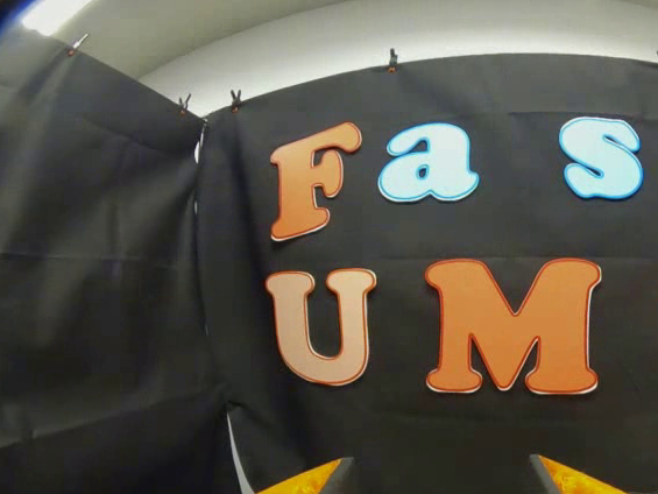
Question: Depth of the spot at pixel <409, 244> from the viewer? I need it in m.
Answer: about 0.792 m

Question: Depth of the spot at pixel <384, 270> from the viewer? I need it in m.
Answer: about 0.809 m

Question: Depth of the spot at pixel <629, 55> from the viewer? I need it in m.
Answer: about 0.682 m

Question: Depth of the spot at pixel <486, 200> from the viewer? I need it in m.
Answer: about 0.722 m

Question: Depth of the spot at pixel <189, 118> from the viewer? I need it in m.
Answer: about 1.195 m

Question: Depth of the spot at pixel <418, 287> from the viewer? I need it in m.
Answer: about 0.760 m

